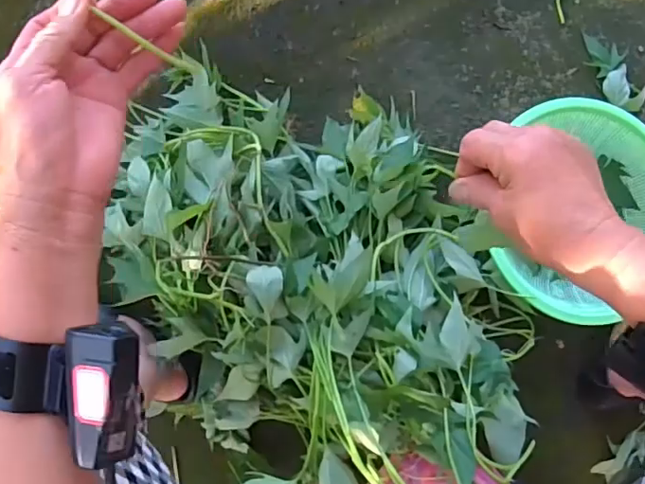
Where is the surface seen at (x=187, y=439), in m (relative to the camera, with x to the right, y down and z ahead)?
(-0.202, 0.287, 0.813)

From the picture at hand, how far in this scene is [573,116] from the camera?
0.712m

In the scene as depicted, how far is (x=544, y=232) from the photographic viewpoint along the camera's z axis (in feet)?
1.041

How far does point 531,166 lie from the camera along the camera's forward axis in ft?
1.030

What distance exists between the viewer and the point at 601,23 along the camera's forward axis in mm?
786

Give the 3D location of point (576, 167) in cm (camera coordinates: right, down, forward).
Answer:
(14.6, -4.9, 31.8)

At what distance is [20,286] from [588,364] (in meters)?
0.680

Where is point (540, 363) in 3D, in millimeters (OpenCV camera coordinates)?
(289, 152, 725)

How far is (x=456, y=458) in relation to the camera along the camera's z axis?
0.539 metres

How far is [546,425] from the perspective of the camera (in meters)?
0.729

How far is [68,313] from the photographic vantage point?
10.70 inches

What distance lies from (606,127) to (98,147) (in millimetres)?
667

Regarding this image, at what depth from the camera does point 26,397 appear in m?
0.250

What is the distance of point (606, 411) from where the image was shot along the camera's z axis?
70.7 centimetres
